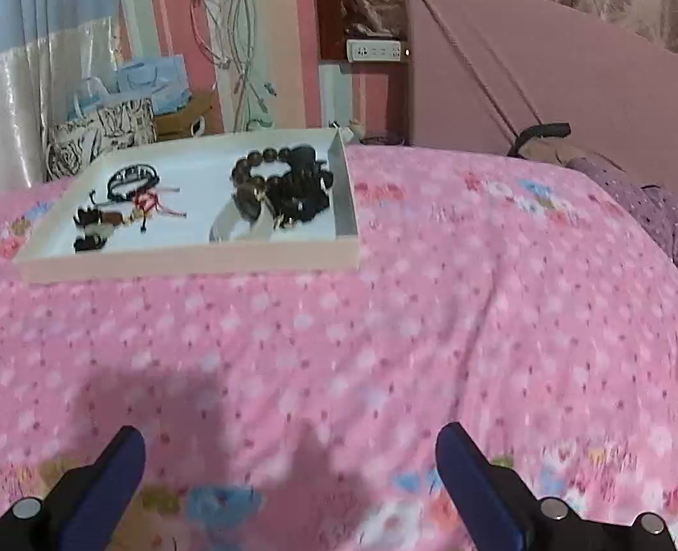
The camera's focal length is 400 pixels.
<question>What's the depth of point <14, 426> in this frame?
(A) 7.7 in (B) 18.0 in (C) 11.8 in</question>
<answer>(A)</answer>
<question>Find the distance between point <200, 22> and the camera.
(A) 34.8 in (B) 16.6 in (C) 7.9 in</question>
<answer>(A)</answer>
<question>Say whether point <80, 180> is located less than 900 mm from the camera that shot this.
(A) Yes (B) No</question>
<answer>(A)</answer>
